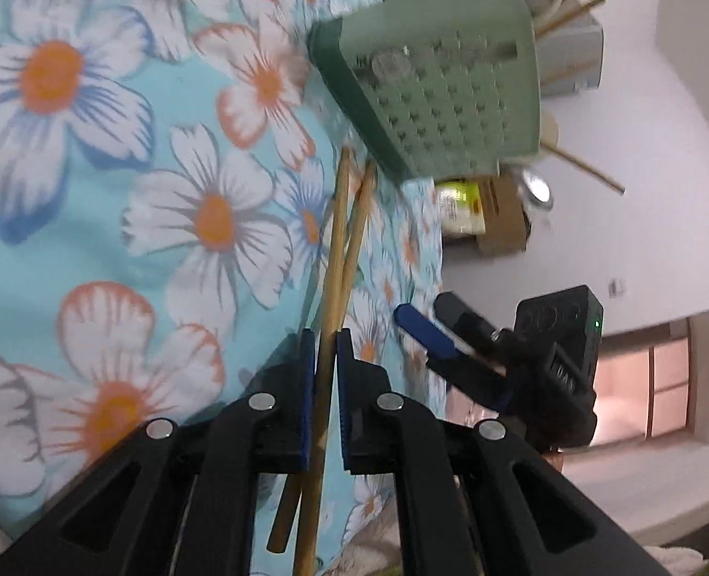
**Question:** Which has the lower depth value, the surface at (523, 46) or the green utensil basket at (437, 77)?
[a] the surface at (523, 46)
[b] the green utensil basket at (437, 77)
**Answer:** [a]

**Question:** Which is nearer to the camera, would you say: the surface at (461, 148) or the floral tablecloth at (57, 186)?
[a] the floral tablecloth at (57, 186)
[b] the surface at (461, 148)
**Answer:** [a]

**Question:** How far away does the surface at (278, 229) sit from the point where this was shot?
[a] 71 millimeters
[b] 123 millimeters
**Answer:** [b]

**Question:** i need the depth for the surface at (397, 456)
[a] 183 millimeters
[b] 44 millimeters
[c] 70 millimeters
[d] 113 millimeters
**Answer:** [c]

